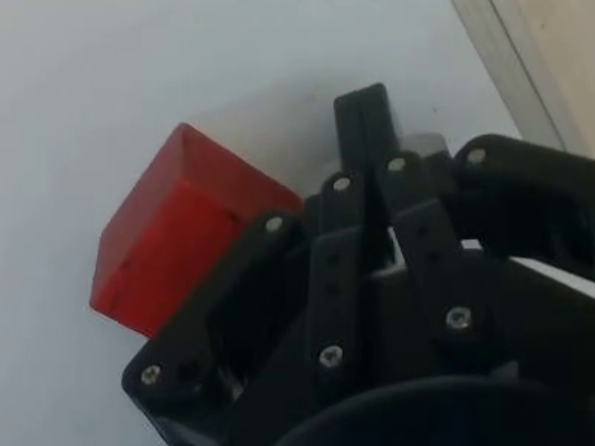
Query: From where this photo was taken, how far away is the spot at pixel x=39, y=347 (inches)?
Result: Roughly 12.8 in.
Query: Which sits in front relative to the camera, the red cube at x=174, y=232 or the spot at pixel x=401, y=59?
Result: That would be the red cube at x=174, y=232.
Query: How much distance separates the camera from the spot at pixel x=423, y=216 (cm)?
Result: It's roughly 16.2 cm from the lens.
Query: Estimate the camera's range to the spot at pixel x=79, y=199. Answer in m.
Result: Looks like 0.301 m.
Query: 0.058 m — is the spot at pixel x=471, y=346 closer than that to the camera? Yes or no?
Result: No
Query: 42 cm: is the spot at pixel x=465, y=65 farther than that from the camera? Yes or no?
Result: No
